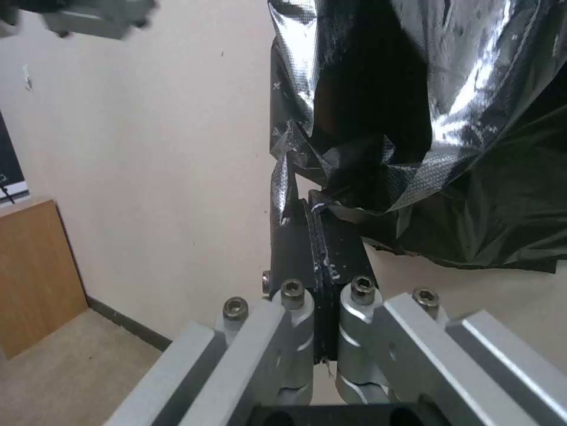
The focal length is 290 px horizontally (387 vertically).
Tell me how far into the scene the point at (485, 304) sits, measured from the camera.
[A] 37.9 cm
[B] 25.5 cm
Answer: [A] 37.9 cm
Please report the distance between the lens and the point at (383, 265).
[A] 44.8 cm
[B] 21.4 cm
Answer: [A] 44.8 cm
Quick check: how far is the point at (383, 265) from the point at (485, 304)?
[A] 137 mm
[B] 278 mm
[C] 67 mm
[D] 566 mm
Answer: [A] 137 mm
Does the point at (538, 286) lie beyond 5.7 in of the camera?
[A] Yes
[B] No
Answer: [A] Yes
